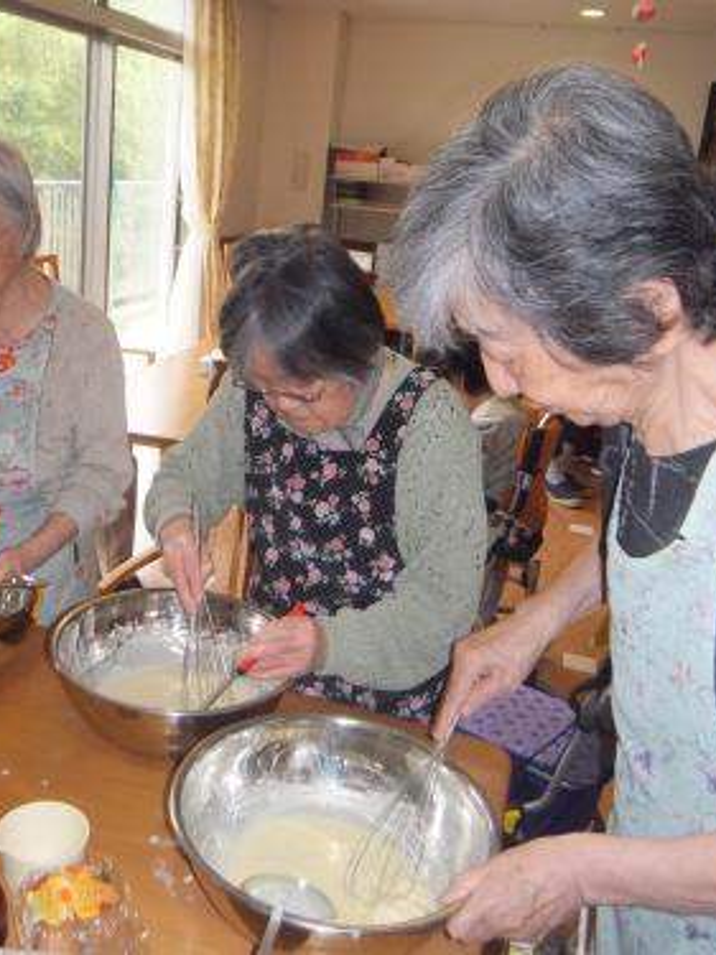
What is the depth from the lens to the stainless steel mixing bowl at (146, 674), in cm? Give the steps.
Opposite edges: (62, 685), (281, 686)
Real size parallel to the image plane: about 28.6 cm
Apparent size = sqrt((281 - 62)^2 + (686 - 685)^2) = 219 px
Focal length: about 930 px
Depth = focal length * real size / apparent size = 930 * 28.6 / 219 = 121.5 cm
